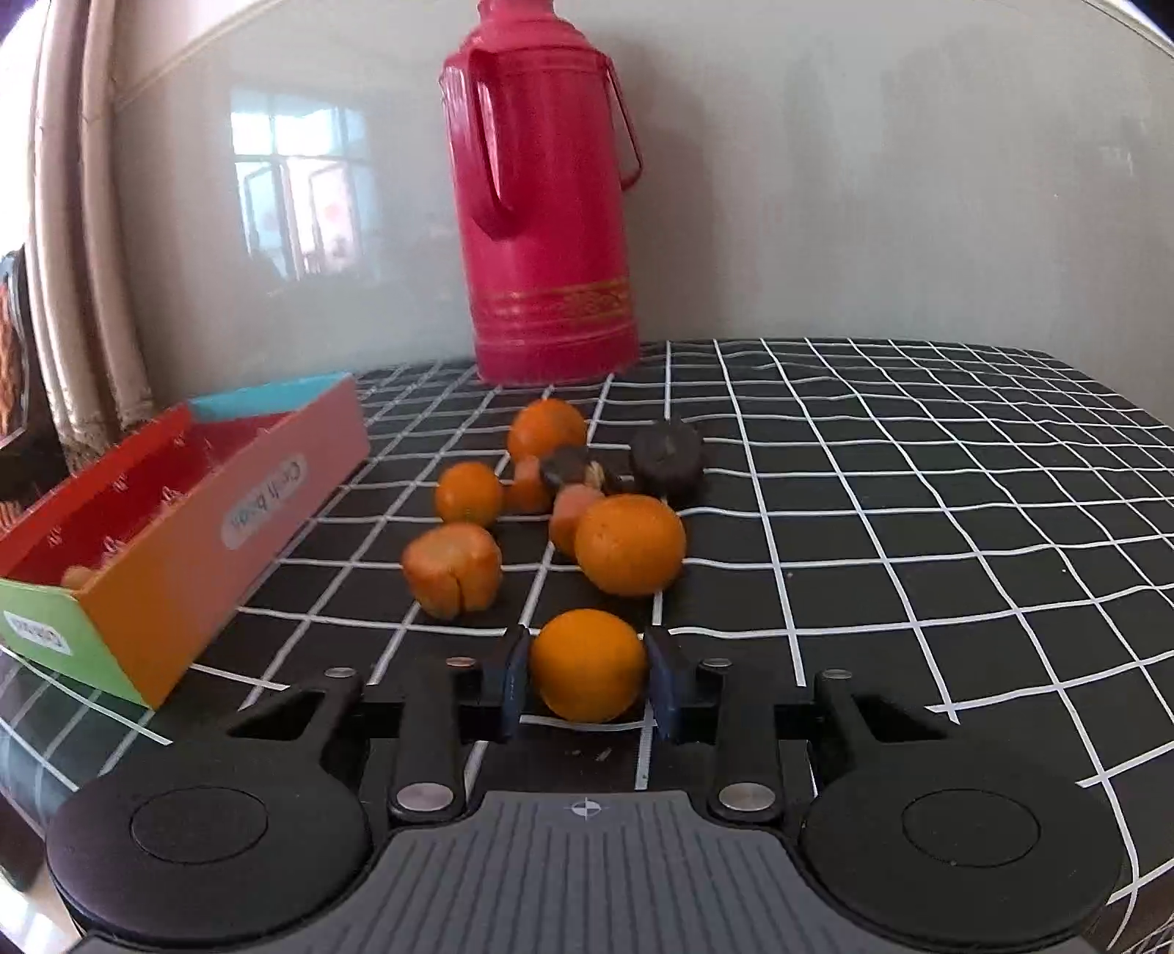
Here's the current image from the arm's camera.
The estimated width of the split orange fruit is 3.5 centimetres.
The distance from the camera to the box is 17.0 centimetres.
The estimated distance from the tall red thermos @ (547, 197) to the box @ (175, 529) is 33.4 centimetres.
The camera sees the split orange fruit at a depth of 18.8 centimetres.
